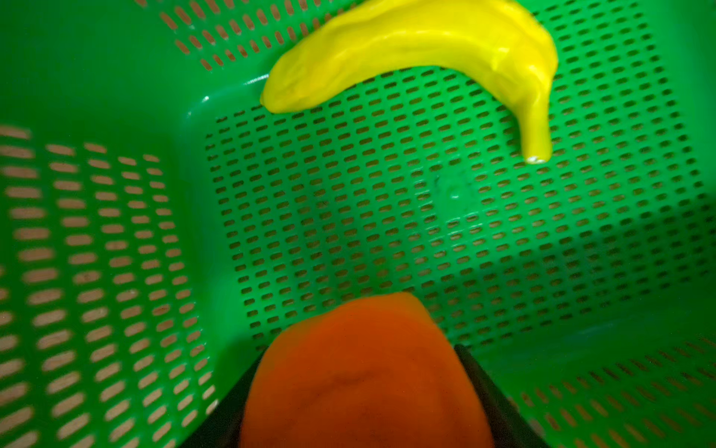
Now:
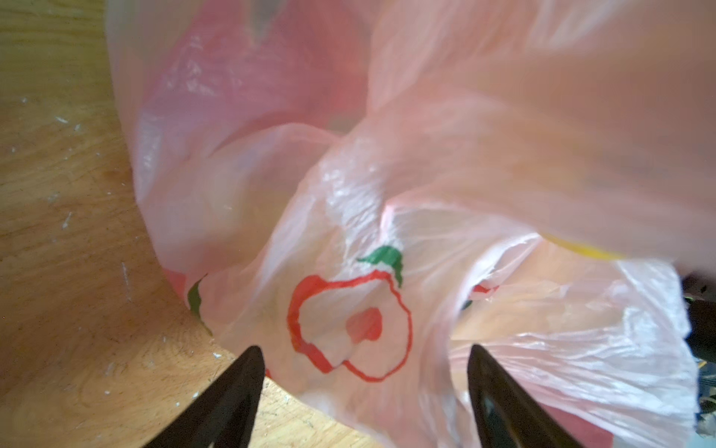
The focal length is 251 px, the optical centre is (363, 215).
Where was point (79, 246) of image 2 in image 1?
out of view
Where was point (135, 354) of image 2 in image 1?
out of view
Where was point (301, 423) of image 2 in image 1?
out of view
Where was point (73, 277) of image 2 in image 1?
out of view
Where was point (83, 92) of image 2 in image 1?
out of view
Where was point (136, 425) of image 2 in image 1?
out of view
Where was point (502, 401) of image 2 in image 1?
on the gripper
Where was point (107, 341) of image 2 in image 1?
out of view
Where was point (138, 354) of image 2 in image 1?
out of view
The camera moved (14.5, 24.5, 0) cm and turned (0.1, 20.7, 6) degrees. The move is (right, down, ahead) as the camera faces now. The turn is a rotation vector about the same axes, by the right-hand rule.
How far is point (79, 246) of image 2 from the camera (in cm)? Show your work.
Same point in image 1: out of view, so can't triangulate
Estimated depth ≈ 14.1 cm
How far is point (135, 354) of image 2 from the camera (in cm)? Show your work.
Same point in image 1: out of view, so can't triangulate
Estimated depth ≈ 14.6 cm
